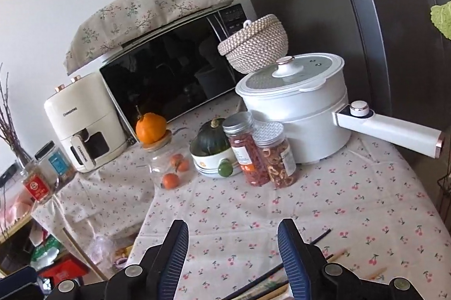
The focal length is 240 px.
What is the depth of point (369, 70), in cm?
52.5
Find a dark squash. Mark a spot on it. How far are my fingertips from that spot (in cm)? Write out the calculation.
Where the fingertips would meet: at (236, 230), depth ≈ 12.9 cm
Dark squash: at (212, 141), depth ≈ 53.3 cm
Ahead = object depth - fingertip depth = 53.3 - 12.9 = 40.4 cm
Right of the fingertips ≈ -5.1 cm
Down from the fingertips ≈ -8.9 cm
Distance = √(ahead² + right² + down²) = √(40.4² + (-5.1)² + (-8.9)²) = 41.7 cm
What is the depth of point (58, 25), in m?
0.630
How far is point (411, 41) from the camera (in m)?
0.456
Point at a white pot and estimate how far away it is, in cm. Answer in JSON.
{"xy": [302, 92], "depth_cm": 37.5}
